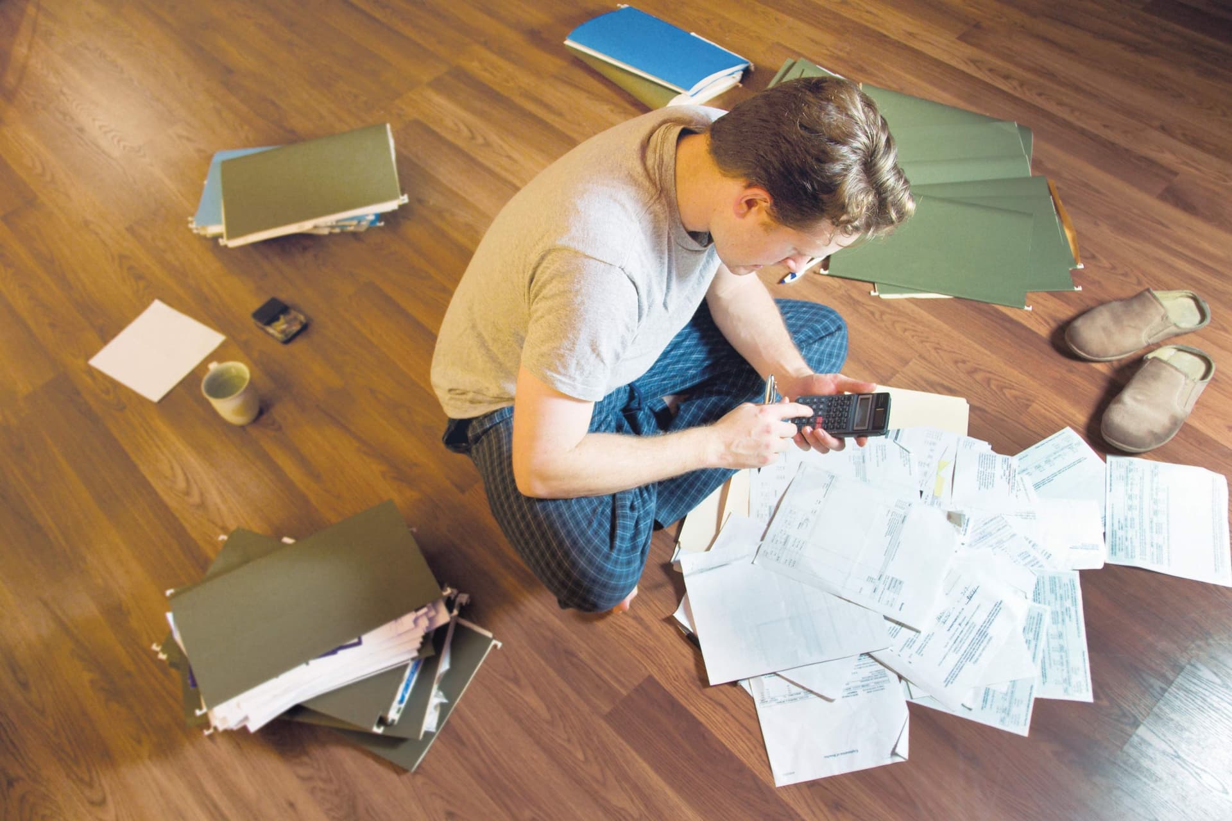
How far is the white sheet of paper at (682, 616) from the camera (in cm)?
129.1
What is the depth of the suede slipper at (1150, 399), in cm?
142.5
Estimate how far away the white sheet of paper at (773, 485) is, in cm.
140.0
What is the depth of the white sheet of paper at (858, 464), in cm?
140.8
